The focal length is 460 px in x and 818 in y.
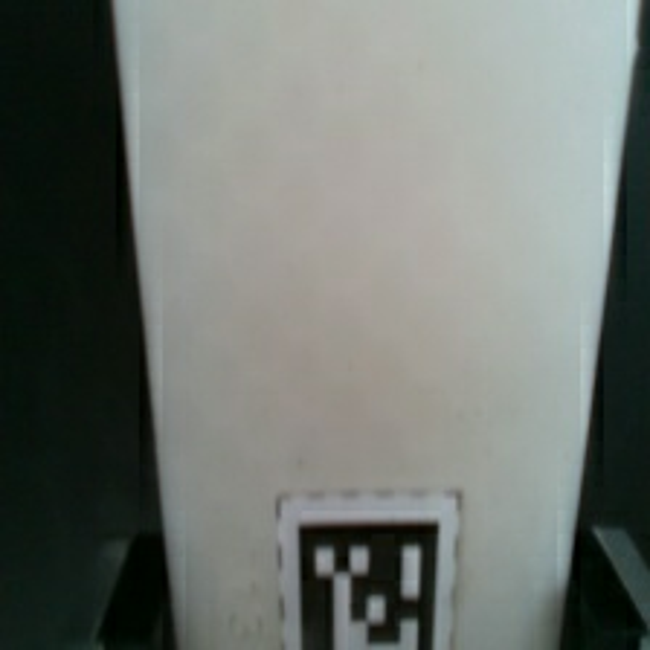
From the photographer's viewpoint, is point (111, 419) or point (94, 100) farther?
point (111, 419)

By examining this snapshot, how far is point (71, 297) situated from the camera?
22.8 centimetres

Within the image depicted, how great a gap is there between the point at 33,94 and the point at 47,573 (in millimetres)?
152

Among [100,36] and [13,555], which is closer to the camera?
[100,36]

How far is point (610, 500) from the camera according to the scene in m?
0.260

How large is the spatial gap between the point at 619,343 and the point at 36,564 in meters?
0.326

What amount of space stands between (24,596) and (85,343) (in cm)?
10.4

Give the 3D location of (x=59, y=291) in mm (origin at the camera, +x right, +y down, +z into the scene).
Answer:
(-133, -8, 227)

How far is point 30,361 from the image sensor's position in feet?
0.770

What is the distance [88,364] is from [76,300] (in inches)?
0.79

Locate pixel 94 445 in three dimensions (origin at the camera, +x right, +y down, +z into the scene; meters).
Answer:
(-0.126, 0.038, 0.246)

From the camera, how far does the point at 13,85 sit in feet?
0.674

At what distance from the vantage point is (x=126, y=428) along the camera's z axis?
0.802 feet

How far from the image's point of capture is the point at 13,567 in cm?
26.1

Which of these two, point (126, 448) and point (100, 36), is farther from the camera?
point (126, 448)

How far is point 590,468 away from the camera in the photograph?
0.837 ft

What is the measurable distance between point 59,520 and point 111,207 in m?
0.110

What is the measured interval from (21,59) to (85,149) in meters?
0.033

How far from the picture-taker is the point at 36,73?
0.205 meters

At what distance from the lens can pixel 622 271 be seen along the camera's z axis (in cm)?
23.1

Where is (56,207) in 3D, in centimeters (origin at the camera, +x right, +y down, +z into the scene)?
(-12.9, -3.0, 21.8)
